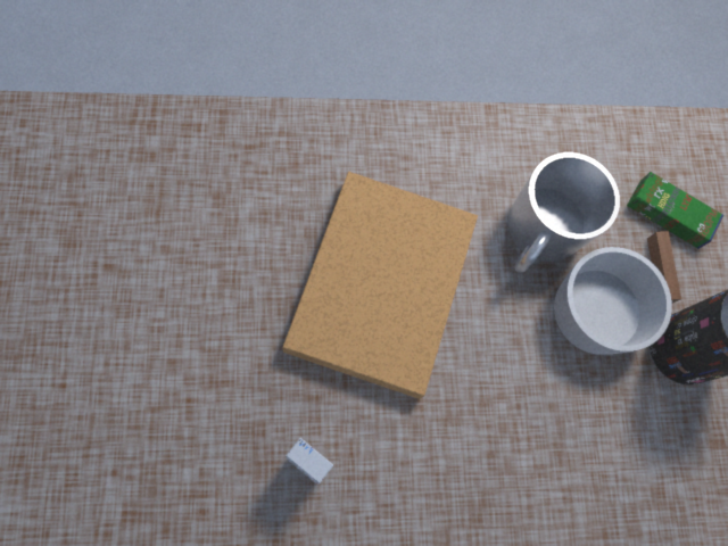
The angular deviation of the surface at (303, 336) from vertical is 90°.
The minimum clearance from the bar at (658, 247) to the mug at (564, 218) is 0.063 m.
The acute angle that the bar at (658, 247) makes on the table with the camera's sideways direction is 87°.
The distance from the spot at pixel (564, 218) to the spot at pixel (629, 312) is 0.106 m.
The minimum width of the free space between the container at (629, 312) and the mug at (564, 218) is 0.008 m.
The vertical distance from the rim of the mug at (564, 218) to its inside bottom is 0.064 m.
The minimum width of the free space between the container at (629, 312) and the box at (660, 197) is 0.069 m.
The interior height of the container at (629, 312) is 0.041 m.
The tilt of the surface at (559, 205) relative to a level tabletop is 0°.
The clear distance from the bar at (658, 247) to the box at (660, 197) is 0.012 m.
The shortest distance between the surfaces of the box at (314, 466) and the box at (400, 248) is 0.068 m.
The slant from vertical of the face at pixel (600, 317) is 90°.
